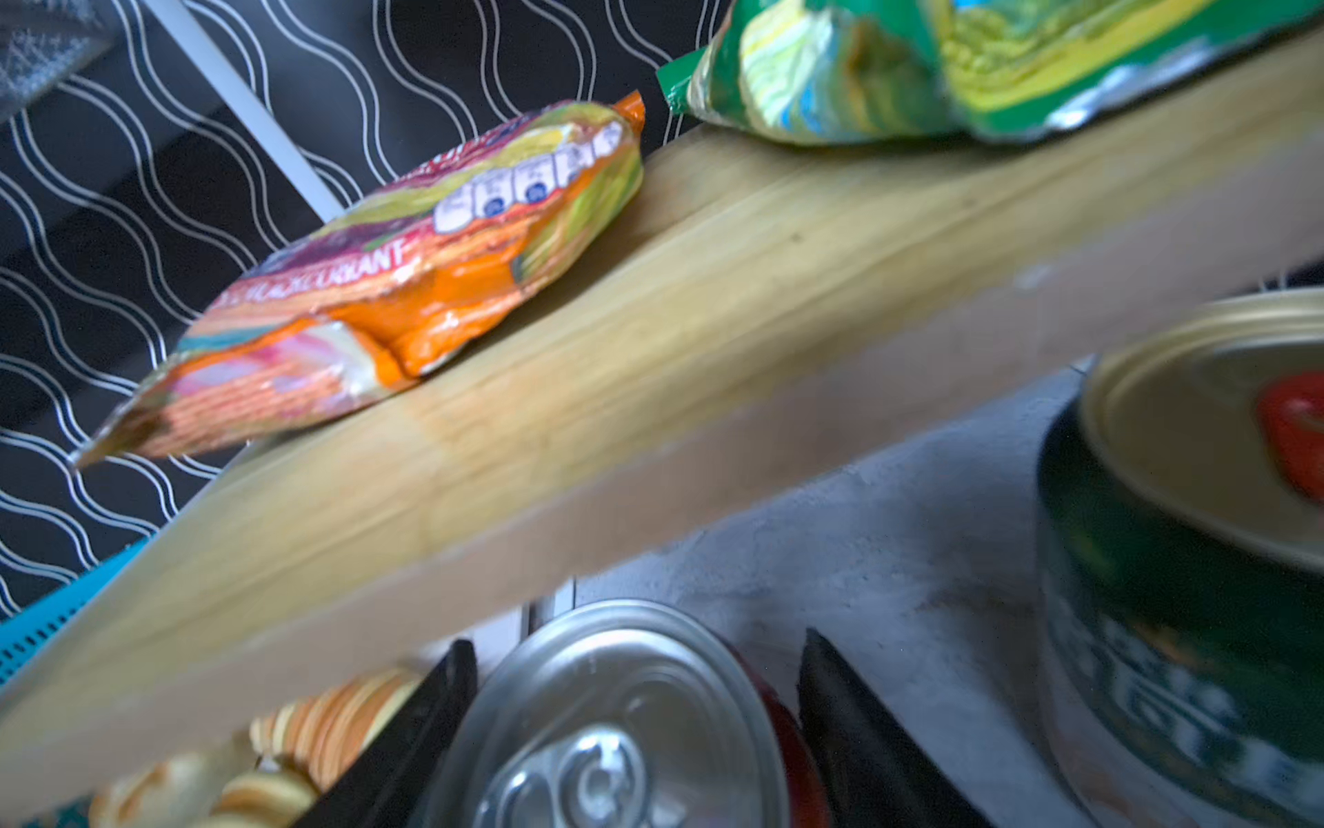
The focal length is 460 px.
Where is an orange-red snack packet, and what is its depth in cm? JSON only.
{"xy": [400, 287], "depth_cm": 8.3}
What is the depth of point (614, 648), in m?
0.087
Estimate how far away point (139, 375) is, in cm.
31.8
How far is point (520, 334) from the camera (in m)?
0.088
